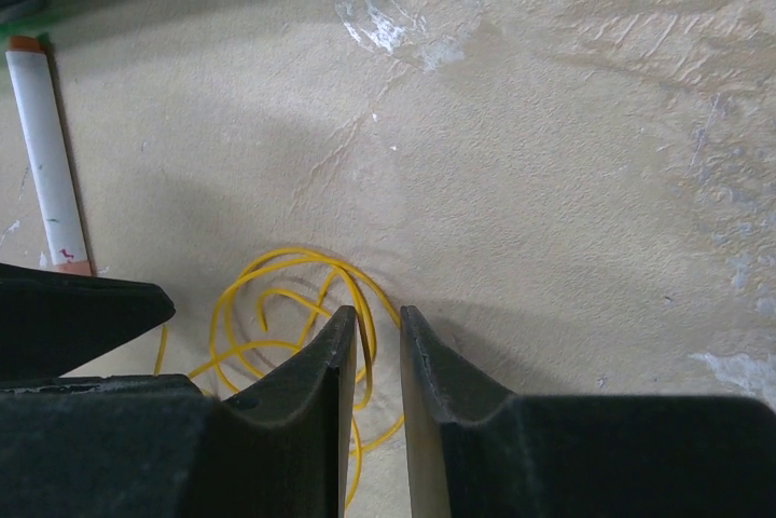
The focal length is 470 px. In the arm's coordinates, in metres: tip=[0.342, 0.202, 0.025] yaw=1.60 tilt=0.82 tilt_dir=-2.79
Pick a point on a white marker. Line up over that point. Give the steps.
White marker: pixel (28, 65)
Spot straight below the gripper: (390, 305)
Gap right in the image ≈ -0.149 m
Gap up in the image ≈ 0.090 m
Image right, in the arm's axes = (cos(yaw), sin(yaw)) = (cos(1.60), sin(1.60)) = (-0.029, 1.000)
Image up, in the arm's axes = (-sin(yaw), cos(yaw)) = (-1.000, -0.029)
Move = gap right × image right + gap up × image up = -0.149 × (-0.029, 1.000) + 0.090 × (-1.000, -0.029) = (-0.086, -0.152) m
Target = tip + move = (0.342, 0.202) + (-0.086, -0.152) = (0.256, 0.050) m
Length of the move = √((-0.086)² + (-0.152)²) = 0.175 m
Lined up already (within 0.02 m)? 0.175 ≥ 0.02, so no
